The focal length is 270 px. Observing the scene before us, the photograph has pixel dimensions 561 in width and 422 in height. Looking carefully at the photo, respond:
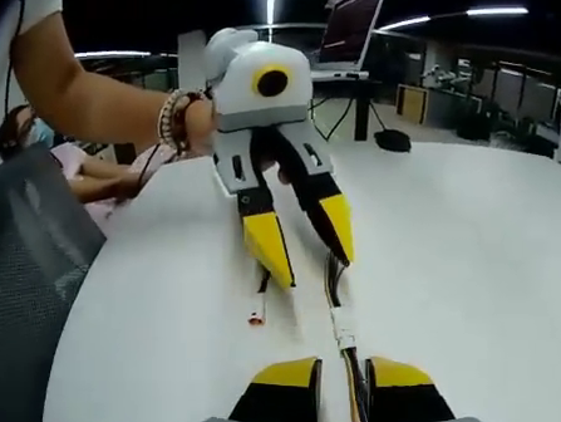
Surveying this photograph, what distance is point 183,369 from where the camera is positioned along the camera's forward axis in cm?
14.7

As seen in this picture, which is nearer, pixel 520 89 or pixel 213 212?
pixel 213 212

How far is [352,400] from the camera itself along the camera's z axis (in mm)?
118

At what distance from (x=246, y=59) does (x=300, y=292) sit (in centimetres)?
17.7

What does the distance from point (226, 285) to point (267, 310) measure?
46 millimetres

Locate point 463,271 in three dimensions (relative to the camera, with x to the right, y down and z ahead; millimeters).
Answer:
(163, 52, 192)

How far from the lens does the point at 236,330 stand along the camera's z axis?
0.173 m

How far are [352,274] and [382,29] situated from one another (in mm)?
6449

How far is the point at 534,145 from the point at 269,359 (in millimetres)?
4679

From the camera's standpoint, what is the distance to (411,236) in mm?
246

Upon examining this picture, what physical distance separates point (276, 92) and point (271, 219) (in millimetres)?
93

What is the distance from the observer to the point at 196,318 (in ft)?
0.607

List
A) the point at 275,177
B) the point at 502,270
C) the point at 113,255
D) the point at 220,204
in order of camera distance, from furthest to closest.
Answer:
the point at 275,177, the point at 220,204, the point at 113,255, the point at 502,270

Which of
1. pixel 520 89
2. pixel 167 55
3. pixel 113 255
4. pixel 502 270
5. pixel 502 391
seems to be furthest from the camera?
pixel 167 55

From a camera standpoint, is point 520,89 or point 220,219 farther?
point 520,89

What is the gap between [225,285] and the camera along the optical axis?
213mm

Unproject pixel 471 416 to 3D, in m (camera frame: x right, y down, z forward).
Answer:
(0.104, 0.118, 0.087)

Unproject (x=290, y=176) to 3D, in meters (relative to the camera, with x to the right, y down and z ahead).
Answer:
(0.008, -0.028, 0.213)

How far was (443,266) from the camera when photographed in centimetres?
20.1

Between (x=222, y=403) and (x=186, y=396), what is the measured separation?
0.085ft

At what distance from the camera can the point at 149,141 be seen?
273mm

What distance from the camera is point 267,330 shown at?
0.559ft

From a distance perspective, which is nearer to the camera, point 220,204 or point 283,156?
point 283,156
